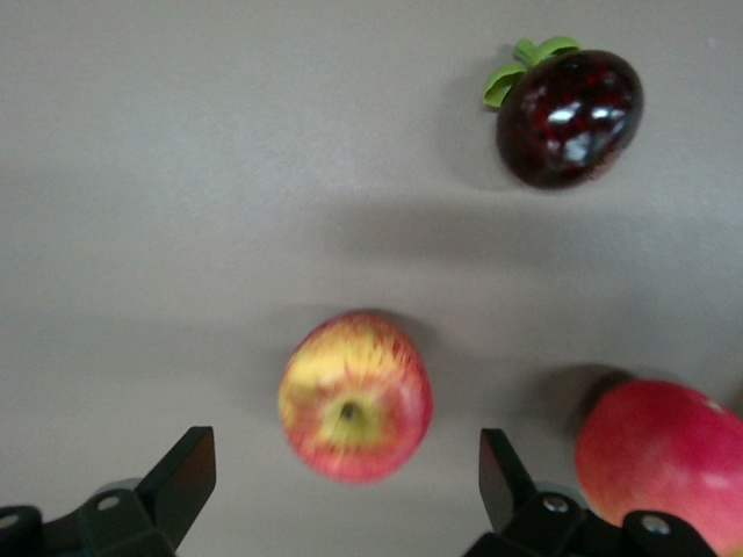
1. To make more packing room between the gripper and the dark purple fruit @ (x=569, y=116), which direction should the dark purple fruit @ (x=569, y=116) be pushed, as seen from the camera, right or left?
Right.
2. Cropping in from just one edge, from which edge, bottom or top, would the dark purple fruit @ (x=569, y=116) survive longer than the apple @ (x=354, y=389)?
Bottom.
3. Scrolling through this picture from its upper end, which of the apple or the dark purple fruit @ (x=569, y=116) do you come across first?
The dark purple fruit.
4. If the dark purple fruit @ (x=569, y=116) is to end up where the apple is now, must it go right or left in the camera view?
Left.
